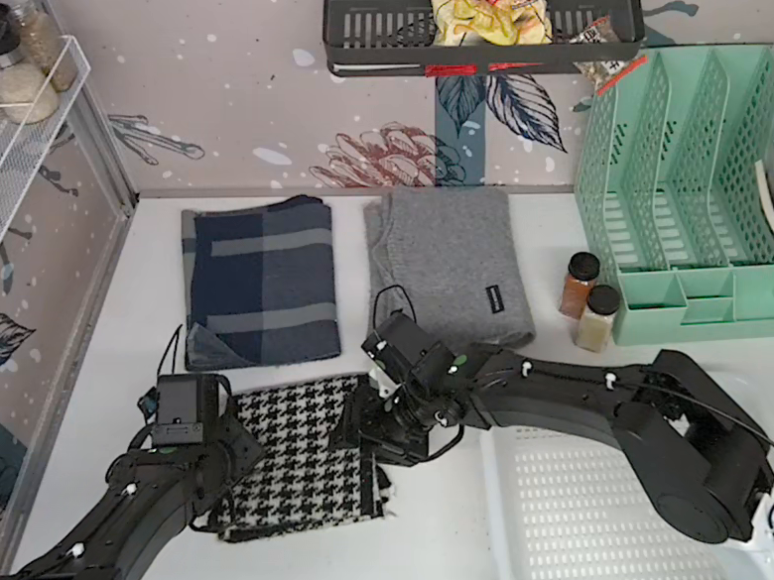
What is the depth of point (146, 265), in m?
1.143
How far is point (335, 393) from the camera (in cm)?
93.9
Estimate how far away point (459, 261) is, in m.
1.091
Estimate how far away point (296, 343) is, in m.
1.027
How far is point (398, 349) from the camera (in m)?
0.764
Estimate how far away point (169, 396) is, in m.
0.725
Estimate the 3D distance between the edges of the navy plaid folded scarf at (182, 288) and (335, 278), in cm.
23.0
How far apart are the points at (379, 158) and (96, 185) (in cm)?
47.8
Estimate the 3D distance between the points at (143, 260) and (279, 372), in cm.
32.7
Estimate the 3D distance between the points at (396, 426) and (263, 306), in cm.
34.5
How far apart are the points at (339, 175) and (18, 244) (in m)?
0.504
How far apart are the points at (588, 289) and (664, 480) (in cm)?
46.9
